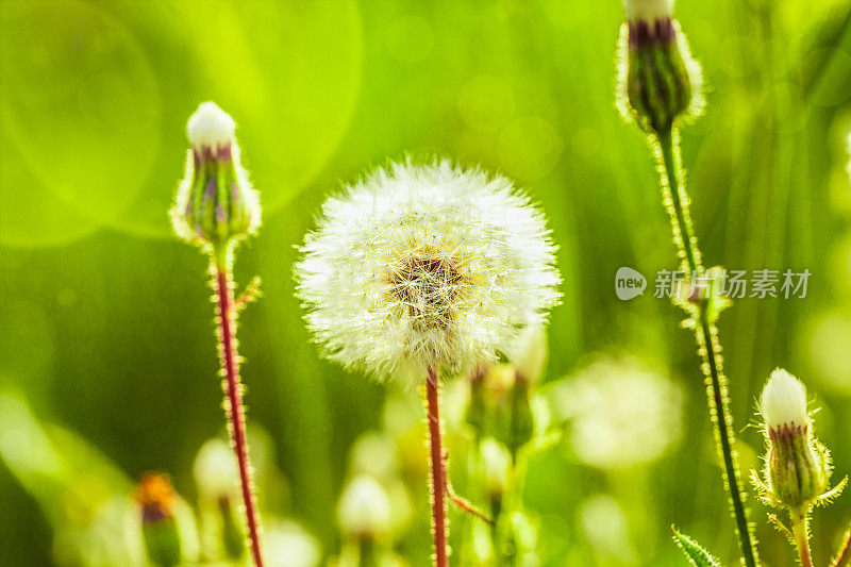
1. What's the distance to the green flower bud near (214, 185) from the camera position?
20.0 cm
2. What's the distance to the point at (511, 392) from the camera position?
22.1 cm
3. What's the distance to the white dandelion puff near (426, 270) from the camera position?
20.7 cm
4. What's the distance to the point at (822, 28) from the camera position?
25.9 cm
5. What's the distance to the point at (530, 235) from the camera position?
20.9 cm
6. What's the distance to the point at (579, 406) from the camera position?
30.3 cm
